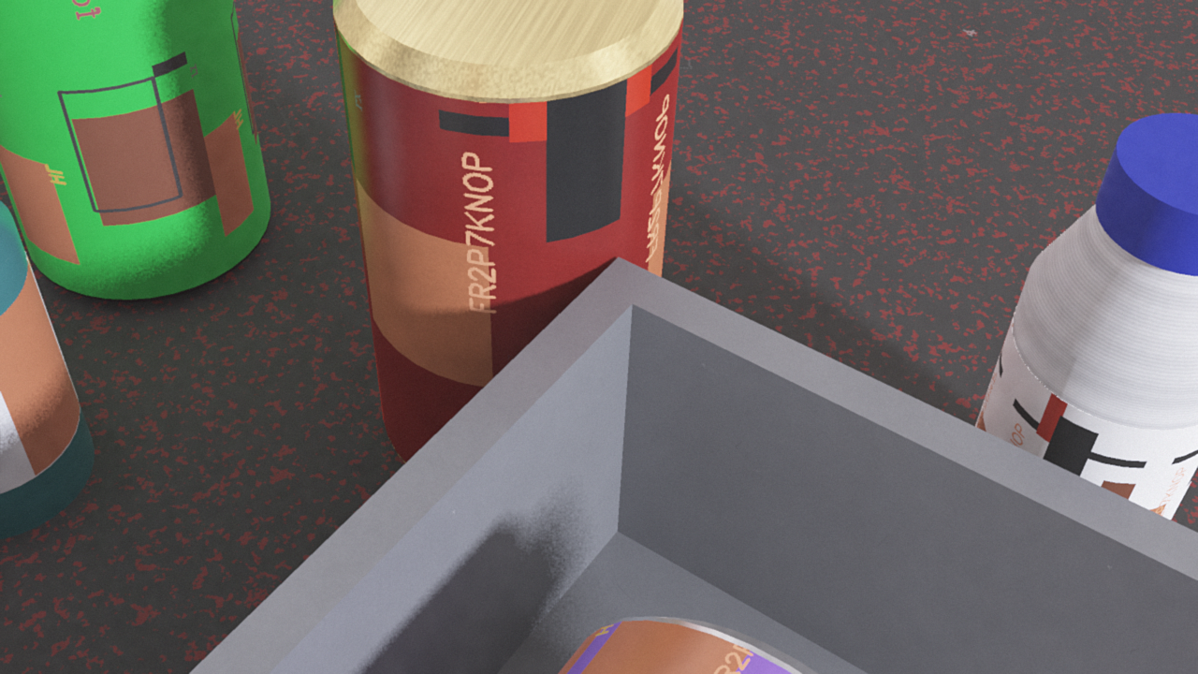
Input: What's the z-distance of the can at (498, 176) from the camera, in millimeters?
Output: Around 246 millimeters.
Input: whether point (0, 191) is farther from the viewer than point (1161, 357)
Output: Yes.
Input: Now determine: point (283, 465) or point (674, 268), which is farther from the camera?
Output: Point (674, 268).
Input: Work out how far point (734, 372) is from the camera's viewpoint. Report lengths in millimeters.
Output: Around 255 millimeters.
